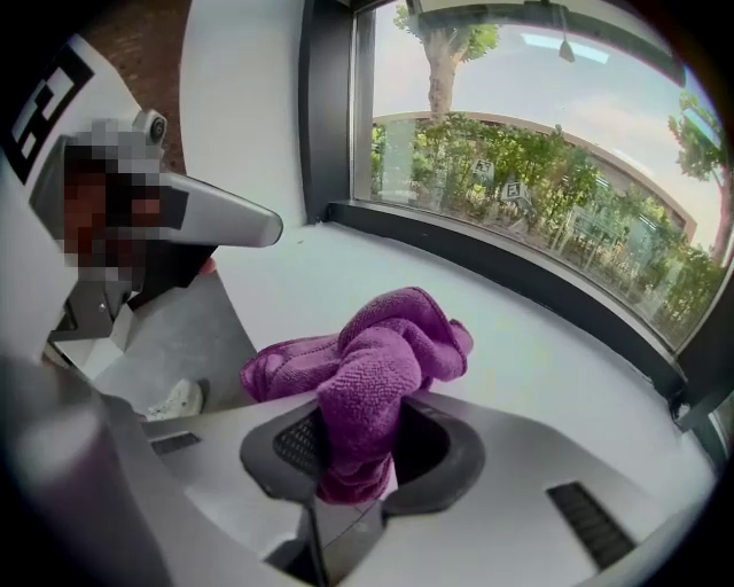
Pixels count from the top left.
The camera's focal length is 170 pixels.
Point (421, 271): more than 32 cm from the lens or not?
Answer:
no
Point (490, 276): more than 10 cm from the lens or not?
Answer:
yes
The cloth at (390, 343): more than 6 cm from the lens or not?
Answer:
yes
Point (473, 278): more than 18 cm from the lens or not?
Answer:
yes
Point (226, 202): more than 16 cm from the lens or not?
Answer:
no
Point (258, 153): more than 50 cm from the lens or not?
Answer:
no
